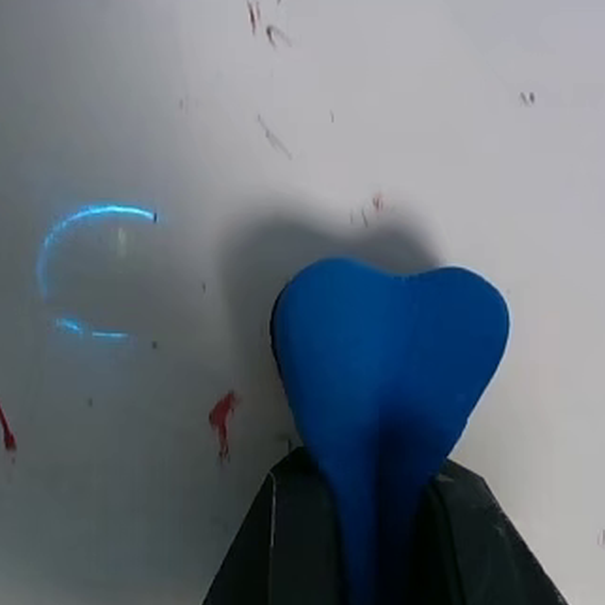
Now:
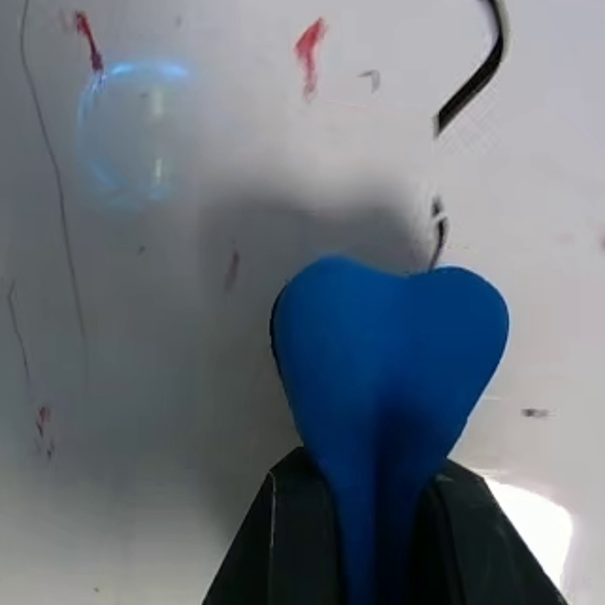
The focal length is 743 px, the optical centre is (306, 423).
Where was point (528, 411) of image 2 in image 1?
out of view
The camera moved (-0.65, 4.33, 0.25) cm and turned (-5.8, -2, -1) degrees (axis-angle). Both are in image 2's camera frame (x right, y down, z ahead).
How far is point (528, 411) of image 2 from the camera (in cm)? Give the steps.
Match in image 1: out of view, so can't triangulate
Estimated depth ≈ 16.1 cm
